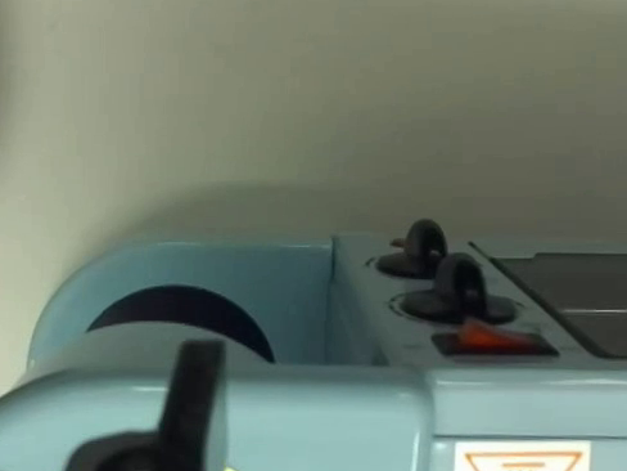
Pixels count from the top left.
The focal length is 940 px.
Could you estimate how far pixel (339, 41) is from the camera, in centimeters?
Approximately 43.0 cm.
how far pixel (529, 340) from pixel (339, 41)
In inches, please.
Somewhere around 8.2 in.
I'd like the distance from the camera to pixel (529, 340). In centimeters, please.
I'd say 26.5 cm.
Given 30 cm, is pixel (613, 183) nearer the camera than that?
No
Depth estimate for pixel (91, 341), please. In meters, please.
Around 0.281 m.
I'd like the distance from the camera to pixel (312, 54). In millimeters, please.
Somewhere near 430 mm.
